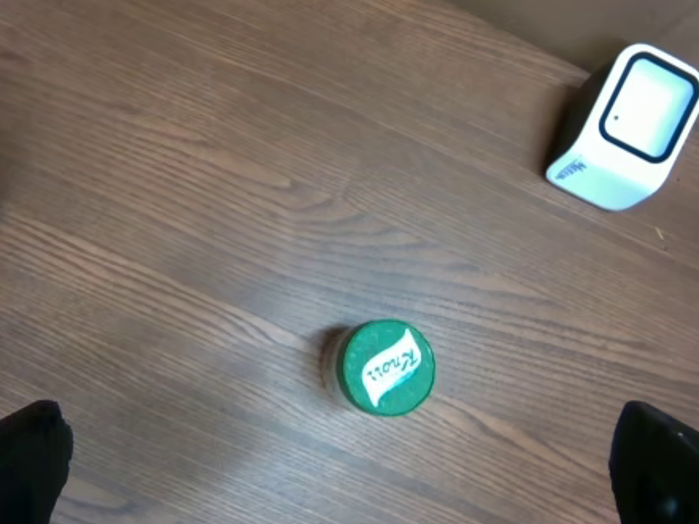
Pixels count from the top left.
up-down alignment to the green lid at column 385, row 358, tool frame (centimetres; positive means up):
-14.7
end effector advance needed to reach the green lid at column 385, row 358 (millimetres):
210
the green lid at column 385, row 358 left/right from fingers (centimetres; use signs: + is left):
-4.6
